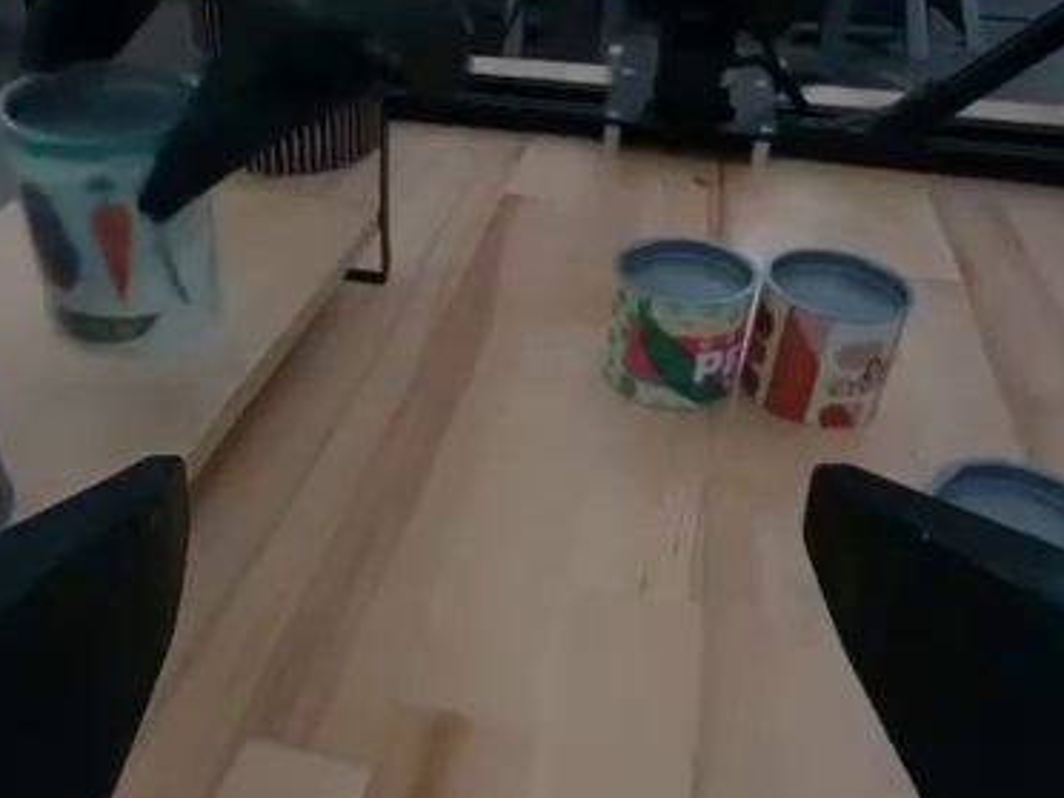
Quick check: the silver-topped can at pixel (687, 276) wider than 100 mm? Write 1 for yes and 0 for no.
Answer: 0
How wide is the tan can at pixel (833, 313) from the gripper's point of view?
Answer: 58 mm.
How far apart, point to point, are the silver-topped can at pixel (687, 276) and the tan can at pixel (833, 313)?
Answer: 67 mm.
